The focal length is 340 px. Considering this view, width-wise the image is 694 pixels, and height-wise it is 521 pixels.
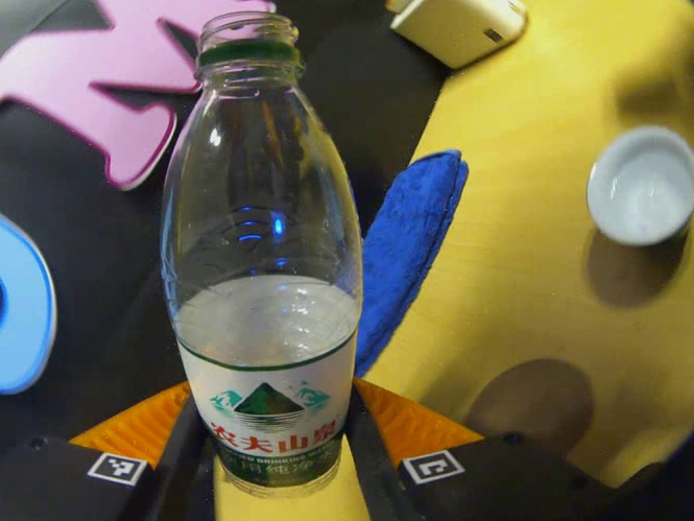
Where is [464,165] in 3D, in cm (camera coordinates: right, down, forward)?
(15.4, -12.8, 38.8)

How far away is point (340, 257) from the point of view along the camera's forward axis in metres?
0.10

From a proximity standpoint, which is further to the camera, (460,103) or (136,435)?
(460,103)

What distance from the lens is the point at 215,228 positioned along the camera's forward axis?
0.261 feet

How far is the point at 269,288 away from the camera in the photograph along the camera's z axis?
0.09 meters

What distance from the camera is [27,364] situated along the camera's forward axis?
0.869 ft

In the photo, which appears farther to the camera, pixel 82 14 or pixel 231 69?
pixel 82 14

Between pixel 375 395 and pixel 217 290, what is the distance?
87 mm

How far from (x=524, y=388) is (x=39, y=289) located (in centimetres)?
48.6

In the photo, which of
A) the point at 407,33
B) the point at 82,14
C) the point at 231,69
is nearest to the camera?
the point at 231,69

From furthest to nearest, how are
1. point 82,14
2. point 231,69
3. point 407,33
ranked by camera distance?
point 407,33 > point 82,14 > point 231,69

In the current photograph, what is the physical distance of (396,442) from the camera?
3.79 inches

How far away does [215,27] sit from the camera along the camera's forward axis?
7.1 centimetres

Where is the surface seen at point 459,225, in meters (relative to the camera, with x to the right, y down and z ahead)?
(0.125, -0.040, 0.352)

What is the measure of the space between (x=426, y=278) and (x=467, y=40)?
0.45 m

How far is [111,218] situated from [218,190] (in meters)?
0.33

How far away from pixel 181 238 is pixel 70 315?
369mm

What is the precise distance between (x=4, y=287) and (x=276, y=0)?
599 millimetres

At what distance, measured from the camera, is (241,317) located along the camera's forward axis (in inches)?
3.34

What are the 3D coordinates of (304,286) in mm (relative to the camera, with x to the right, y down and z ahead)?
(-11, 8, 89)

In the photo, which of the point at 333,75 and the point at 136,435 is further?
the point at 333,75

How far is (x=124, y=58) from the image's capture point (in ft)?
0.88

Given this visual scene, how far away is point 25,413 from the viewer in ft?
0.90
